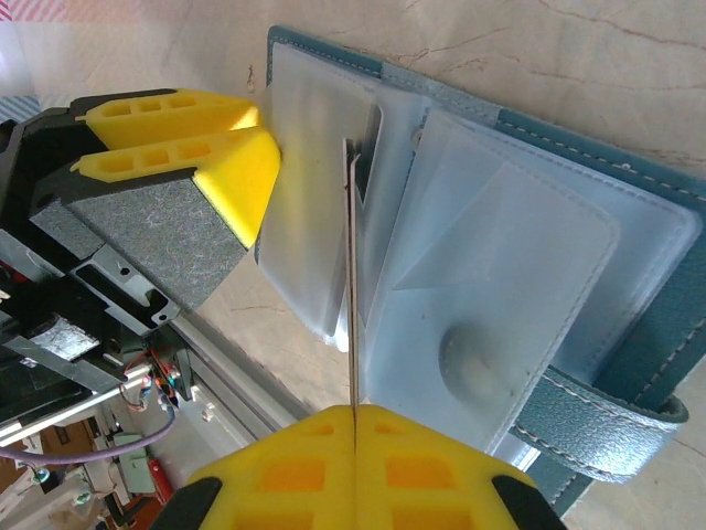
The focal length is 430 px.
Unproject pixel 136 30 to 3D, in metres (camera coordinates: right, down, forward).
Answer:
(-0.123, -0.138, 0.250)

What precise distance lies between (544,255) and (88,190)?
12.2 cm

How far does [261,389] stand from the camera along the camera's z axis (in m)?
0.282

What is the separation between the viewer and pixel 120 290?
151 mm

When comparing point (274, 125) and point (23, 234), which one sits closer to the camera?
point (23, 234)

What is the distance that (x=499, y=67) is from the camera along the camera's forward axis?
0.102 m

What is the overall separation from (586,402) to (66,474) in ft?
4.795

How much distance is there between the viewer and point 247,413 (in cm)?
32.0

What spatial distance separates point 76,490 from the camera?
115.0cm

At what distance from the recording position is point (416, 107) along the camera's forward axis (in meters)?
0.112

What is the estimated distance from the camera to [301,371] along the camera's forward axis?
230mm

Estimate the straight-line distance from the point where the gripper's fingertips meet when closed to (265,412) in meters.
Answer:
0.218

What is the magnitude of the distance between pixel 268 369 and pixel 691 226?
226mm

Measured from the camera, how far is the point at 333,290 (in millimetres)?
153

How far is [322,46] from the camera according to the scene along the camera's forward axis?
14.2 centimetres

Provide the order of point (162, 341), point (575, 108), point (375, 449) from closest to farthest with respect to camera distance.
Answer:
point (375, 449), point (575, 108), point (162, 341)

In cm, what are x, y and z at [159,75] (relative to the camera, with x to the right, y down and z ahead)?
(-10.8, -10.9, 24.6)

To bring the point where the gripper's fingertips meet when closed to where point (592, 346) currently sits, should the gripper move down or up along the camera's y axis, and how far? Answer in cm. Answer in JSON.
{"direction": "up", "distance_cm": 1.7}

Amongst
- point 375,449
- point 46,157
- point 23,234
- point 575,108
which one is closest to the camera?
point 375,449

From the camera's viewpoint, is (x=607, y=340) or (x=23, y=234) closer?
(x=607, y=340)

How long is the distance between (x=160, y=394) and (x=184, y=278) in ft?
1.393

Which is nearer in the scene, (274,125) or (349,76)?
(349,76)

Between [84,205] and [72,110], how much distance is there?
0.205 feet

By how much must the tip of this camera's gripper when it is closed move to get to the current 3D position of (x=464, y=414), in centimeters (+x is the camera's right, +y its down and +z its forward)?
(2.6, 0.0, 0.9)

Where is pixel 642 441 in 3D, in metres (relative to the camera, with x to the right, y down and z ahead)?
(0.060, 0.035, 0.087)

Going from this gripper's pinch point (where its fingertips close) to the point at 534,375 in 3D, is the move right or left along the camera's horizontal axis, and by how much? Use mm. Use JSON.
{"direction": "right", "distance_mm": 37}

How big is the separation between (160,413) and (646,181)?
62.8 centimetres
